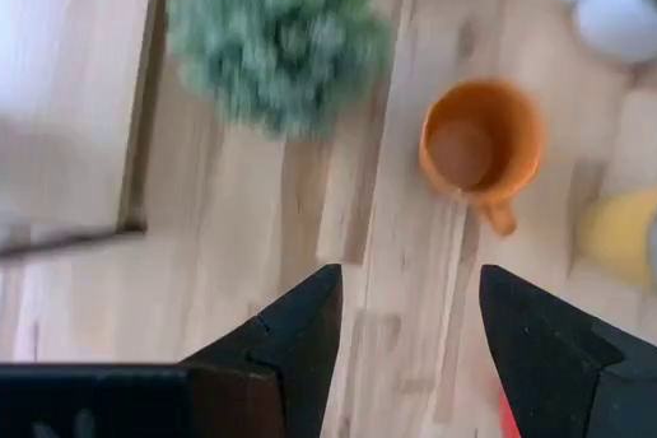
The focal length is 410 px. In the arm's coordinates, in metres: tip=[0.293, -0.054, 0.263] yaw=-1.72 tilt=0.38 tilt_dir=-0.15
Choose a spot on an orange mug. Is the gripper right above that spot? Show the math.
Orange mug: pixel (483, 130)
Where the gripper would land: (391, 243)
Offset right in the image ≈ 0.083 m
Offset up in the image ≈ 0.102 m
Image right, in the arm's axes = (cos(yaw), sin(yaw)) = (cos(-1.72), sin(-1.72)) = (-0.149, -0.989)
Image up, in the arm's axes = (-sin(yaw), cos(yaw)) = (0.989, -0.149)
Move = offset right · image right + offset up · image up = 0.083 · (-0.149, -0.989) + 0.102 · (0.989, -0.149) = (0.089, -0.097) m
New position = tip + move = (0.293, -0.054) + (0.089, -0.097) = (0.382, -0.151) m
Length of the move = √(0.089² + (-0.097)²) = 0.132 m
Lined up (within 0.02 m)? 0.132 ≥ 0.02, so no
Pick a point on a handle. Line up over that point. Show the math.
Handle: pixel (497, 213)
Where the gripper would land: (391, 243)
Offset right in the image ≈ 0.075 m
Offset up in the image ≈ 0.025 m
Image right, in the arm's axes = (cos(yaw), sin(yaw)) = (cos(-1.72), sin(-1.72)) = (-0.149, -0.989)
Image up, in the arm's axes = (-sin(yaw), cos(yaw)) = (0.989, -0.149)
Move = offset right · image right + offset up · image up = 0.075 · (-0.149, -0.989) + 0.025 · (0.989, -0.149) = (0.014, -0.078) m
New position = tip + move = (0.293, -0.054) + (0.014, -0.078) = (0.307, -0.132) m
Length of the move = √(0.014² + (-0.078)²) = 0.079 m
Lined up already (within 0.02 m)? 0.079 ≥ 0.02, so no
